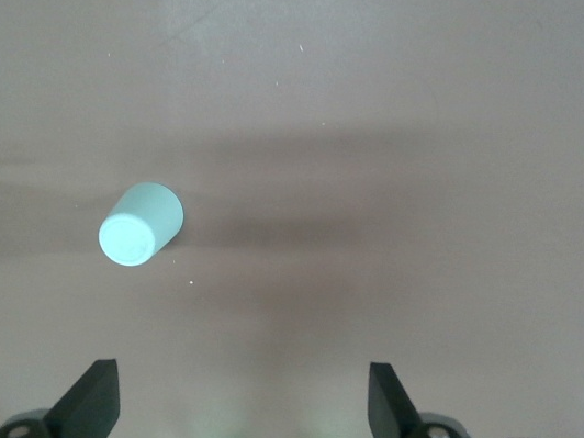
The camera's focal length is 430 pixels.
What is the depth value of the surface at (x=171, y=395)? Reply in plain English. I'd say 58.2 centimetres.
What's the distance from my viewpoint to the surface at (x=553, y=49)? Reply in plain English. Approximately 43.5 centimetres.
At what distance from the camera does the surface at (x=324, y=85) appear? Reply in plain English. Its depth is about 44.2 centimetres.
what depth is the surface at (x=215, y=239) at
Reply in plain English. The surface at (x=215, y=239) sits about 50.2 centimetres away.
